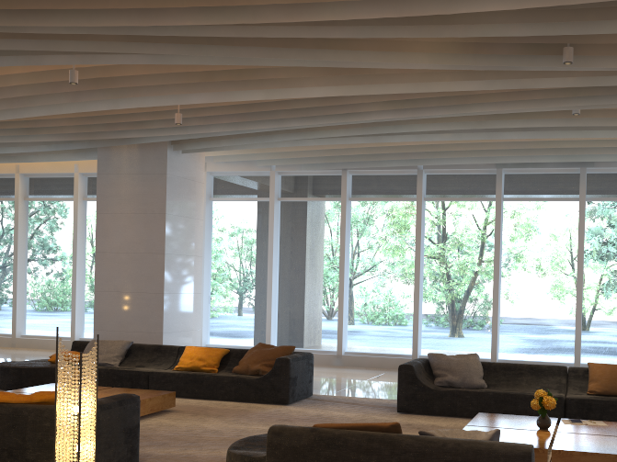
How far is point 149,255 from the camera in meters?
13.1

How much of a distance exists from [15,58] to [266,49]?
253 cm

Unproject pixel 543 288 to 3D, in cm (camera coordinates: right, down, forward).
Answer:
(398, 97, 1352)

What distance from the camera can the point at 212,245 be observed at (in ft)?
51.5

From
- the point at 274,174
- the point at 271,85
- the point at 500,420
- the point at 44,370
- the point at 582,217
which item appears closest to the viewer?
the point at 500,420

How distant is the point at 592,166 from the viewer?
43.1 feet

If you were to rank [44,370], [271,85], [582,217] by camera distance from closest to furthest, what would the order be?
[271,85]
[44,370]
[582,217]

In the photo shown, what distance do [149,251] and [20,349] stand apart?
5.04m

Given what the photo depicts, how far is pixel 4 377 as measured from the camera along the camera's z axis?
10563 millimetres

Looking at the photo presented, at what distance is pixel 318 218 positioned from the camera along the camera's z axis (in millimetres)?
14997

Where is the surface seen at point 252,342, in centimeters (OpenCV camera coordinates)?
(-105, 208, 1529)

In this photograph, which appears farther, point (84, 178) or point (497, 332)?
point (84, 178)

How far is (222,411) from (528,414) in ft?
11.2

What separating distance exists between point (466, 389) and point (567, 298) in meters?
5.10

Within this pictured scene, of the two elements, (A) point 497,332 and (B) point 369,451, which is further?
(A) point 497,332

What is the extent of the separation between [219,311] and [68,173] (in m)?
4.17

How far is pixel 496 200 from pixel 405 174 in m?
1.73

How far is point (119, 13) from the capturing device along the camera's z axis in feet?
22.2

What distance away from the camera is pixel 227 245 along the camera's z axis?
51.1 ft

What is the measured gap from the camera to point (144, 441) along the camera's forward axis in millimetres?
7451

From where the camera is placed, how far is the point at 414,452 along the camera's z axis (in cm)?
478

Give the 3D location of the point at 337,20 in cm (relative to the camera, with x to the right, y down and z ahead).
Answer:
(24, -169, 674)

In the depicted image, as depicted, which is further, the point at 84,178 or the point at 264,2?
the point at 84,178
